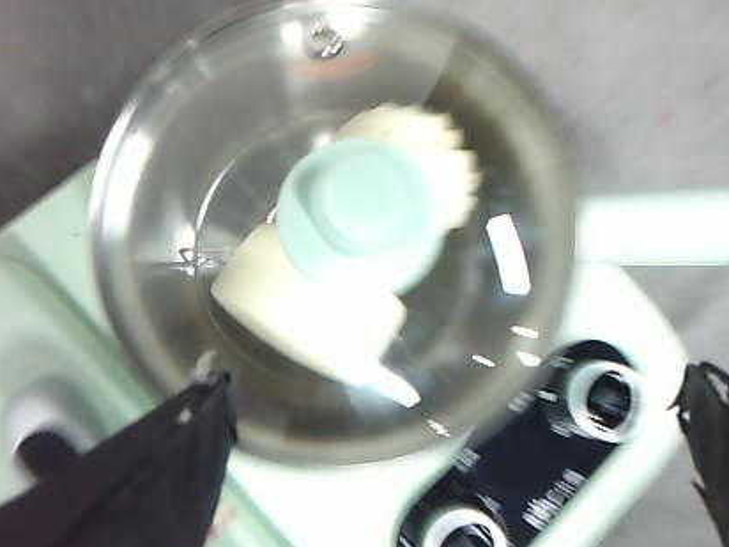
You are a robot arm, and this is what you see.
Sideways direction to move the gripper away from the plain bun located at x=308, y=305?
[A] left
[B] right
B
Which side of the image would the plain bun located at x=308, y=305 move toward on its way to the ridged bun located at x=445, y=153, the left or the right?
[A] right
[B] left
A
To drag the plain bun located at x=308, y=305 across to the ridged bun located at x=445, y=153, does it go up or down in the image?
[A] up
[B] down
A
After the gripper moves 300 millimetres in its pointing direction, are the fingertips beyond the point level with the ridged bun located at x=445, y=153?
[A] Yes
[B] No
A
